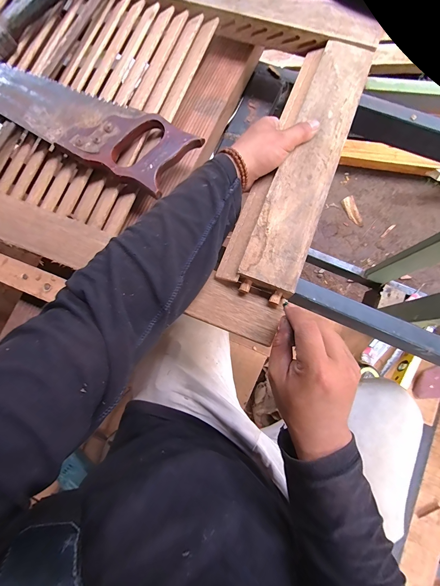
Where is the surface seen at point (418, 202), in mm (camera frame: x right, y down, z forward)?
(1185, -543, 1527)

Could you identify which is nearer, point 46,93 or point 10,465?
point 10,465

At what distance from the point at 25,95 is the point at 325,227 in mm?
1507

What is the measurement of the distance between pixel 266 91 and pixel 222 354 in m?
0.503

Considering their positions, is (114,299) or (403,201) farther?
(403,201)

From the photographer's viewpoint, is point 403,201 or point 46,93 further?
point 403,201

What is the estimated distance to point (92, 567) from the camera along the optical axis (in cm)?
15.7

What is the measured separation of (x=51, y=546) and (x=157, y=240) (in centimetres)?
23.2

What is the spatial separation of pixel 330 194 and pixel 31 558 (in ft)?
5.981

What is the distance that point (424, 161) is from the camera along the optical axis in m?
1.399

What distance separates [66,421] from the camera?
184 millimetres

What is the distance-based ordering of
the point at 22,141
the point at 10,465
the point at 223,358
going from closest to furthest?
the point at 10,465, the point at 22,141, the point at 223,358

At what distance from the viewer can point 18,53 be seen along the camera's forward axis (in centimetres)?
40.1

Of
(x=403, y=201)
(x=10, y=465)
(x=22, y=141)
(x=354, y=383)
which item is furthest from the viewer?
(x=403, y=201)

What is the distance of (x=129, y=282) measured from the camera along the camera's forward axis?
0.238 meters

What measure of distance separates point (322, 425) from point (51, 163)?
47.5 cm

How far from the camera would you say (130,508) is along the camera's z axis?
8.00 inches

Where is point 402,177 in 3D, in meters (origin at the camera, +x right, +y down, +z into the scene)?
(1.095, -0.696, 1.538)

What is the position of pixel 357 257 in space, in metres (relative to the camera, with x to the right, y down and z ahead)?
(0.804, -0.210, 1.501)

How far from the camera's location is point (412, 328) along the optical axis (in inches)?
14.86

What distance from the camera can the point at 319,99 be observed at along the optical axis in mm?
343

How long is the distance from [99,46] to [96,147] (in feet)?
0.675

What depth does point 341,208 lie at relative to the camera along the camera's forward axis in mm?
1566
